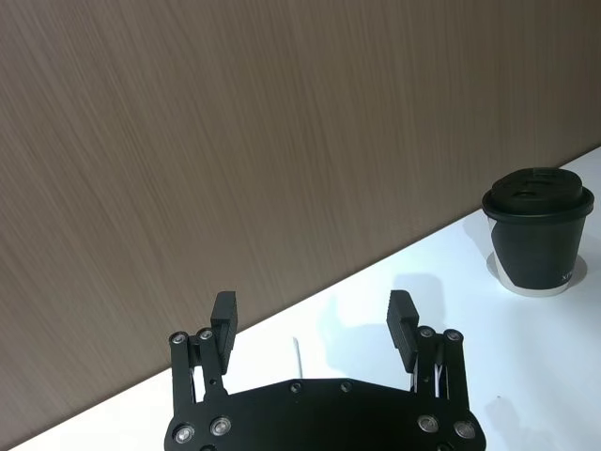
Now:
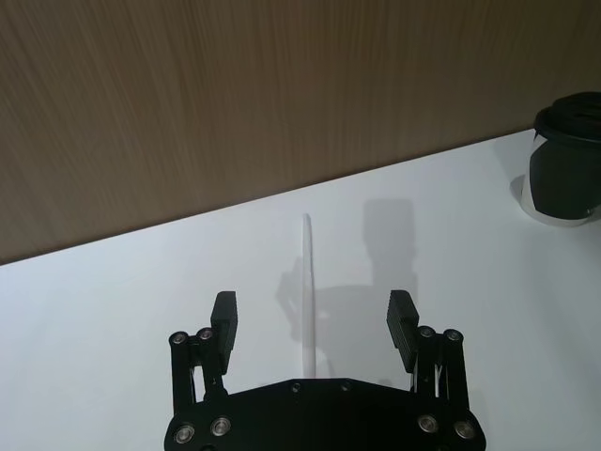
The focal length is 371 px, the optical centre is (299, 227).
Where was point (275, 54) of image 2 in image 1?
[233, 199]
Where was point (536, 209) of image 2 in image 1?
[513, 283]
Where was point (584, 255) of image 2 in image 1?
[575, 323]
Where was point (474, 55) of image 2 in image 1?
[416, 155]
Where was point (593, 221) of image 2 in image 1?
[572, 286]
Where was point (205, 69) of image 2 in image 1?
[172, 226]
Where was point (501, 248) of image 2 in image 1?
[490, 333]
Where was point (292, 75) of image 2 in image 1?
[253, 212]
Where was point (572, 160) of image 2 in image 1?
[525, 235]
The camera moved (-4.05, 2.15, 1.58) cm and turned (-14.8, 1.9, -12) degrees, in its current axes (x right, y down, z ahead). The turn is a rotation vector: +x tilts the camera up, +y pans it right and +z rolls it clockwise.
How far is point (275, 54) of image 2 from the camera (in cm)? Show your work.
Match in image 1: (233, 199)
Lens distortion: small
Without the rotation = (233, 199) rotated by (14.8, -1.9, 12) degrees = (234, 83)
Parallax in x = 234 - 275 = -41 px
Pixels from centre = 234 - 299 = -65 px
Depth = (focal length * move right - pixels from centre * move ahead) / parallax = (371 * (-4.05) - (-65) * 1.58) / (-41) = (-1502.55 - (-102.7)) / (-41) = -1399.85 / (-41) = 34.1 cm
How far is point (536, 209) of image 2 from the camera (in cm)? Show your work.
Match in image 1: (513, 283)
Lens distortion: small
Without the rotation = (513, 283) rotated by (14.8, -1.9, 12) degrees = (487, 228)
Parallax in x = 487 - 536 = -49 px
Pixels from centre = 487 - 299 = 188 px
Depth = (focal length * move right - pixels from centre * move ahead) / parallax = (371 * (-4.05) - 188 * 1.58) / (-49) = (-1502.55 - 297.04) / (-49) = -1799.59 / (-49) = 36.7 cm
